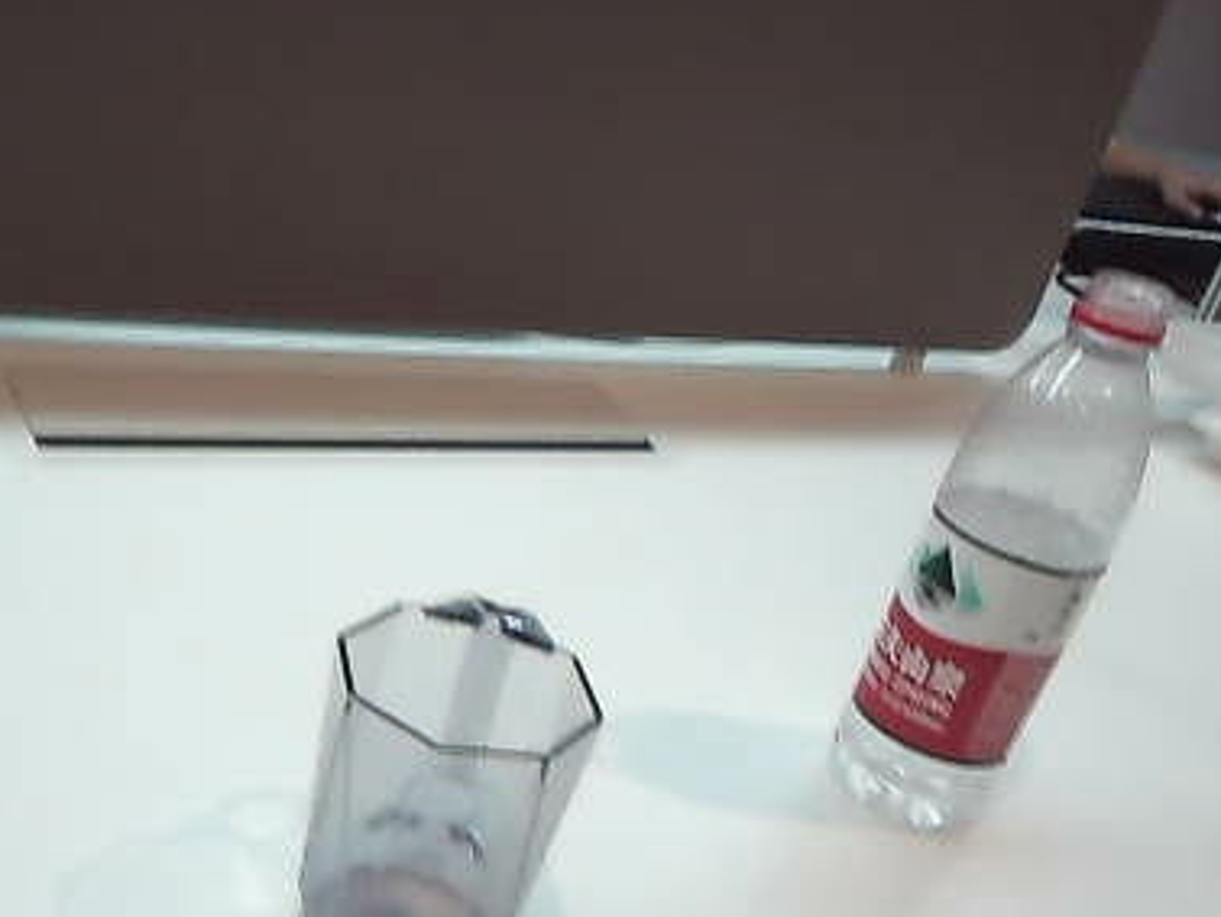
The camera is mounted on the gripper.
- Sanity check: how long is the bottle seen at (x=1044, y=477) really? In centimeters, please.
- About 22.6 centimeters, I think.
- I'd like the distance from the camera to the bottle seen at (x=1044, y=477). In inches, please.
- Maybe 20.9 inches.
